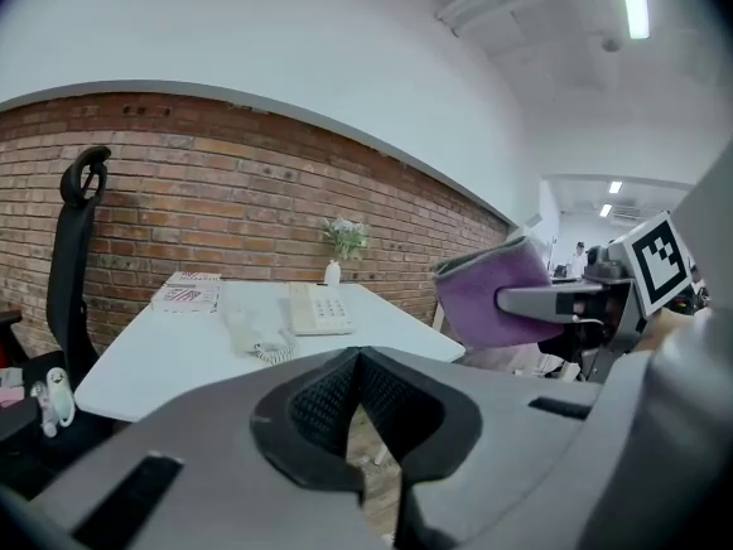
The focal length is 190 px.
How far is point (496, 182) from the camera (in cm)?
136.1
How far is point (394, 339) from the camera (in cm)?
46.7
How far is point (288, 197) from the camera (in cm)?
74.0
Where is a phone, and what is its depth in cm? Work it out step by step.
Location: (319, 308)
Edge pixels: (290, 309), (346, 309)
Apparent span = 346 - 290 = 56 px
Real span ≈ 15.0 cm
Distance = focal length * real span / apparent span = 190 * 15.0 / 56 = 50.9 cm
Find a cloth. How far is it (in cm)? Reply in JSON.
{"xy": [491, 300], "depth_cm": 17.7}
